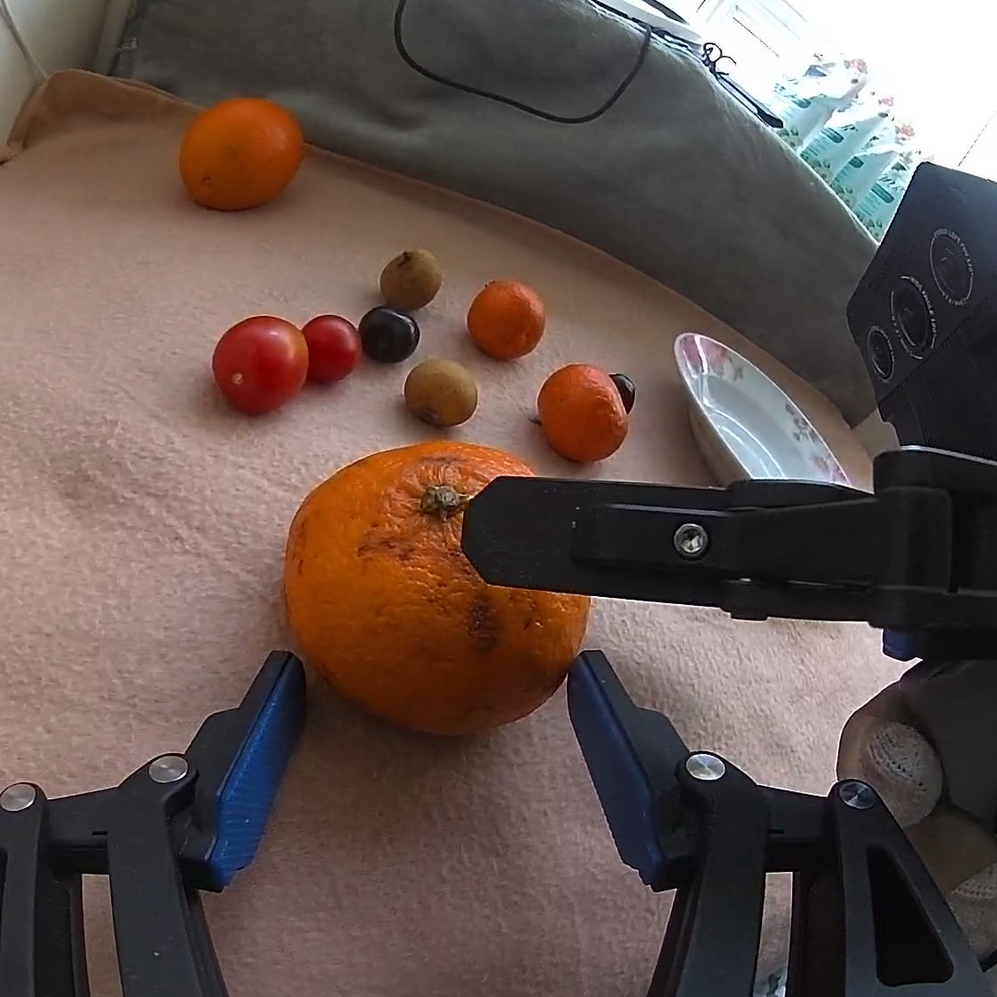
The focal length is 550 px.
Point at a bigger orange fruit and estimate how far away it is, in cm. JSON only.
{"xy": [391, 613], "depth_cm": 9.9}
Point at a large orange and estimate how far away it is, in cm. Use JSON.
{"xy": [243, 149], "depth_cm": 21.0}
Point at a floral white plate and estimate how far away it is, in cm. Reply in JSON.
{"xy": [750, 433], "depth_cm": 32.4}
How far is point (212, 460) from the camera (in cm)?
14.7
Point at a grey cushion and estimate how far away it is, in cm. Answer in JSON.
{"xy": [671, 181], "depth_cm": 30.6}
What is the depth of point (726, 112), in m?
0.265
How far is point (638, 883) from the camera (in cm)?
12.0
